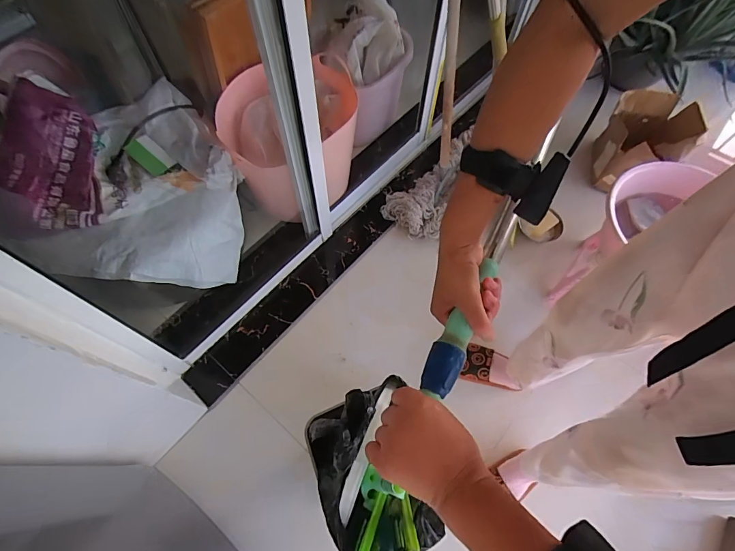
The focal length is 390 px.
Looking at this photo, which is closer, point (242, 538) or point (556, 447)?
point (556, 447)

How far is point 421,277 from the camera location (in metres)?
1.23

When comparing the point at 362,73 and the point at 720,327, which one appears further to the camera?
the point at 362,73

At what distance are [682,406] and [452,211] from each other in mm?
418

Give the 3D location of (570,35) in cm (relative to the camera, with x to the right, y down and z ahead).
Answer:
(15.7, -18.6, 30.5)

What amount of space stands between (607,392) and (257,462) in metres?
0.98

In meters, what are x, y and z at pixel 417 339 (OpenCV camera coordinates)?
(0.149, 0.190, 1.174)

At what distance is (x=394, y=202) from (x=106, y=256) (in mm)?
822

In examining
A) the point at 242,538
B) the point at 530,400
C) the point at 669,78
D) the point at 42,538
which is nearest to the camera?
the point at 42,538

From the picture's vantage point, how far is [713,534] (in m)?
0.97

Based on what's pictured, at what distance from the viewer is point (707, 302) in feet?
1.53

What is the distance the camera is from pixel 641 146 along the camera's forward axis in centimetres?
123.6

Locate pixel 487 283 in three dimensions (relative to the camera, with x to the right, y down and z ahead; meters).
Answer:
(0.129, 0.008, 0.421)

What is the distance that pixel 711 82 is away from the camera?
5.464ft

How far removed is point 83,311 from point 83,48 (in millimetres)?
1071

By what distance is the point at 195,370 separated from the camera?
111.3cm

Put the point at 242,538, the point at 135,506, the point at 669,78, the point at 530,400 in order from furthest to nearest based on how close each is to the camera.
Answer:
the point at 669,78 > the point at 530,400 > the point at 242,538 > the point at 135,506

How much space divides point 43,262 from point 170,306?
1.102 feet

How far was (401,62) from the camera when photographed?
130.2 centimetres

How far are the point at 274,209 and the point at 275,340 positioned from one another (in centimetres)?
42.3

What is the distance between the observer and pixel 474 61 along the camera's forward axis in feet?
5.49

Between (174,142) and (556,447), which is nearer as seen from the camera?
(556,447)

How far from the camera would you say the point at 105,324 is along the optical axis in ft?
2.53
